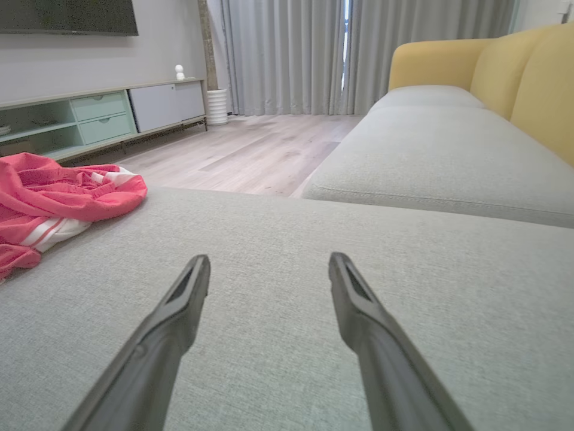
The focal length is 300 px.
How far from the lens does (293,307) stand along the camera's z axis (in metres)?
0.232

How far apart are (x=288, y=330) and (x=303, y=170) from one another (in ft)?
5.444

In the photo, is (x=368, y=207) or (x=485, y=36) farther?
(x=485, y=36)

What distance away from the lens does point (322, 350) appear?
0.197 meters

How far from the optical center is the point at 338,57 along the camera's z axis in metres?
3.414

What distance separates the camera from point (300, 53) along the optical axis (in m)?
3.523

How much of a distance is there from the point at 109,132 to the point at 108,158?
0.253 meters

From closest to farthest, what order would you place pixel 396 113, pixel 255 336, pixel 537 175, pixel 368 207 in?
pixel 255 336 < pixel 368 207 < pixel 537 175 < pixel 396 113

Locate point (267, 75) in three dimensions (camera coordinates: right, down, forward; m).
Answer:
(-0.246, -1.707, 3.732)

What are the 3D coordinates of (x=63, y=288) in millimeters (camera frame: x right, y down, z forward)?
(-221, 71, 267)

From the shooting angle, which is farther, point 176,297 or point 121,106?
point 121,106

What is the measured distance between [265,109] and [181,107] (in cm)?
143.1

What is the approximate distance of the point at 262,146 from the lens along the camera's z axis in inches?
92.96

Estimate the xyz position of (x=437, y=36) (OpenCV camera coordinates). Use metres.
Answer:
(1.456, -1.731, 3.044)

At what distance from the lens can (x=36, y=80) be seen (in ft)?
6.058

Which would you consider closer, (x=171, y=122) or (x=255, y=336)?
(x=255, y=336)

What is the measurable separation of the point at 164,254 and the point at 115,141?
2.202 m

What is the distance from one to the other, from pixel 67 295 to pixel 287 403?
231mm

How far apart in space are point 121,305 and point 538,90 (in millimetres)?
1391

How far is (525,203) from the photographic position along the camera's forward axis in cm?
50.8

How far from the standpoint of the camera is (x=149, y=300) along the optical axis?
245 millimetres

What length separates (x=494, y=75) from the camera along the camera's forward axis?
166.0cm

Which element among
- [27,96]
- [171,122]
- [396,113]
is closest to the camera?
[396,113]
